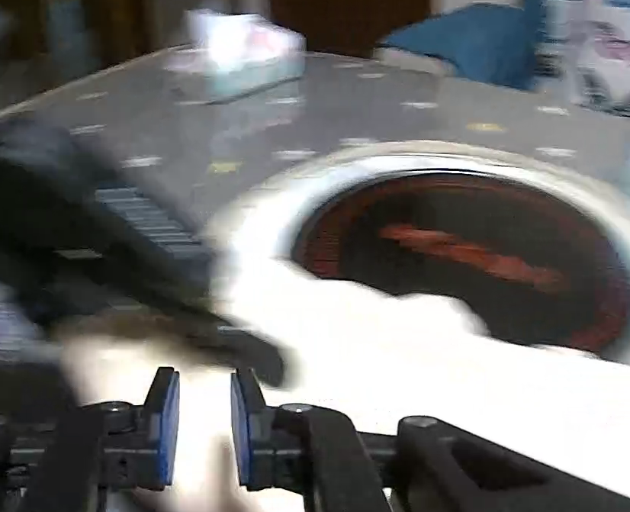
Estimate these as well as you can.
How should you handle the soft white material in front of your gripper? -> Pinch it gently by an edge and move slowly so that it doesn't snag or drag other things.
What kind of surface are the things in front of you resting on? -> A grey tabletop with small light and yellow marks
Report the point-to-point distance between the spot at 472,388 and pixel 210,175. Answer in cm. Tell me briefly. -> 29.6cm
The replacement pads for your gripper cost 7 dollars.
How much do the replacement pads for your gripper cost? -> They cost 7 dollars.
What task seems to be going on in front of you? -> Handling a white cloth or sheet
